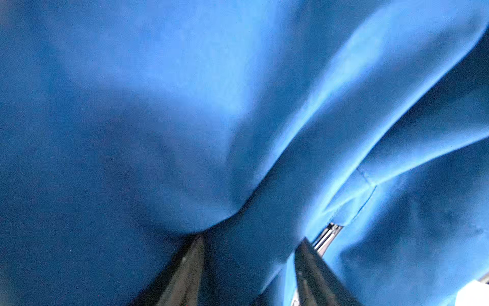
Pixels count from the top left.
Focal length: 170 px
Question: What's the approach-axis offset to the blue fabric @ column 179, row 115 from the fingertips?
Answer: 0.2 in

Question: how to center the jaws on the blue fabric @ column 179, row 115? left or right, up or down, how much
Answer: 1.1 in to the left, 2.7 in up

